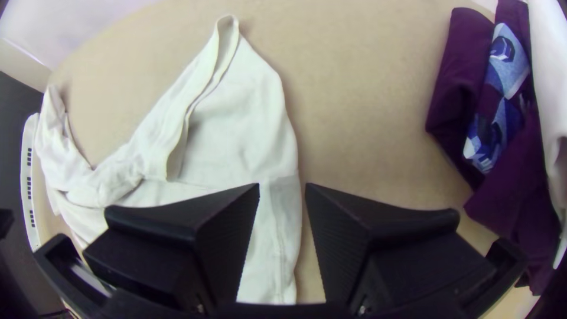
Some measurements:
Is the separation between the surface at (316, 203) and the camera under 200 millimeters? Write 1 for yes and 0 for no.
1
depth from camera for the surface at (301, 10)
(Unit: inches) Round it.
7 inches.
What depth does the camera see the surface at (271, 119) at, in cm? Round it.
14 centimeters.
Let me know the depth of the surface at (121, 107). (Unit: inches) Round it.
7 inches.
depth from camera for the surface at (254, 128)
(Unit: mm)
144 millimeters.
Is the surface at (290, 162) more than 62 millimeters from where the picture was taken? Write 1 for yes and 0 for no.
1
